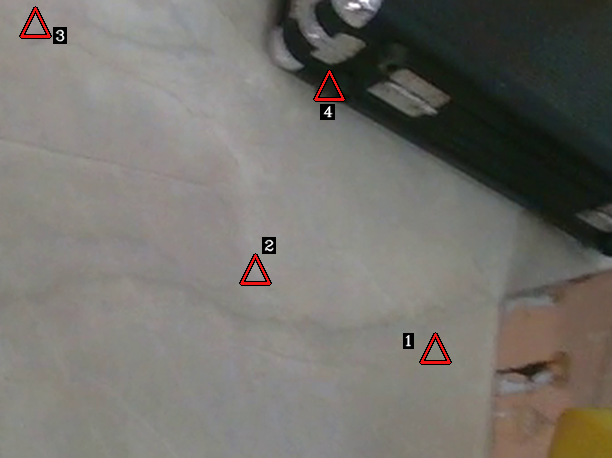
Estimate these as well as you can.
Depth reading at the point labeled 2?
29.8 centimeters
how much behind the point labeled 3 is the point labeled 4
8.2 centimeters
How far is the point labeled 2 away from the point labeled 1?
11.1 centimeters
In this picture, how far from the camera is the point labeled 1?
36.0 centimeters
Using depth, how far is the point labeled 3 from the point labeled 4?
14.2 centimeters
